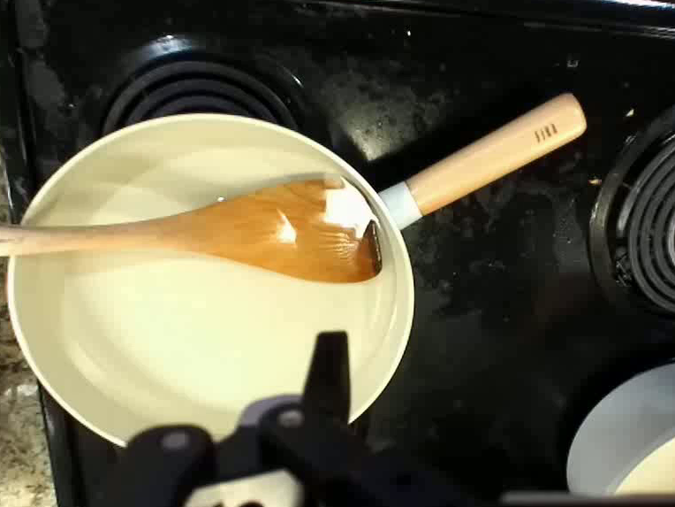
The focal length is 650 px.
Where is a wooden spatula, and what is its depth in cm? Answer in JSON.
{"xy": [295, 228], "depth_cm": 49.0}
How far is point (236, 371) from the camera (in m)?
0.559
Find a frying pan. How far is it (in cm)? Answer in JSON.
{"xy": [166, 336], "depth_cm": 53.8}
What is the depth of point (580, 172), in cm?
54.8
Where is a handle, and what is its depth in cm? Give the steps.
Pixel: (550, 124)
Opposite edges: (414, 198), (581, 109)
Size in pixels = √((581 − 414)² + (198 − 109)²) = 189 px
Actual size ≈ 14.1 cm
Distance = focal length × actual size ÷ size in pixels = 650 × 14.1 ÷ 189 = 48.5 cm
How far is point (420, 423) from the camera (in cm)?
62.8
